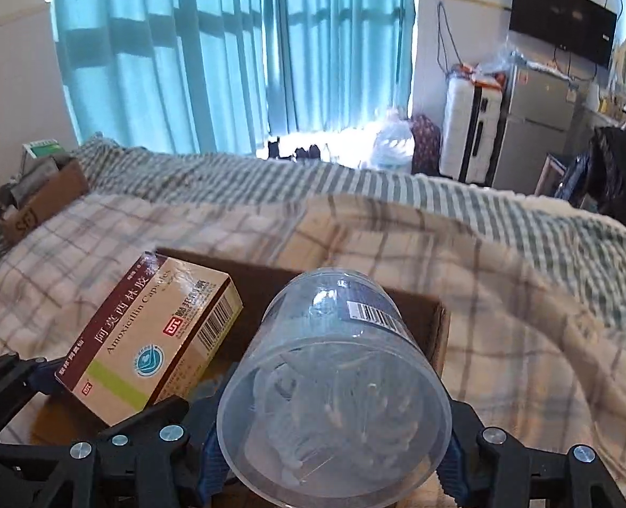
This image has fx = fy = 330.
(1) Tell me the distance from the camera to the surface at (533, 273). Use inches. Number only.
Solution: 10.0
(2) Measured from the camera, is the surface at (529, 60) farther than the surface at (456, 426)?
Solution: Yes.
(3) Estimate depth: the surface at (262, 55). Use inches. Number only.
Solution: 73.1
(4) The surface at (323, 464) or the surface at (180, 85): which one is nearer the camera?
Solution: surface at (323, 464)
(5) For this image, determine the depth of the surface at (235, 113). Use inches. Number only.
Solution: 66.7
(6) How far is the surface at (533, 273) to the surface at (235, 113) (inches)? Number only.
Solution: 69.8
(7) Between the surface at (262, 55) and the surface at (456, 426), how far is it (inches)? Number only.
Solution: 89.4
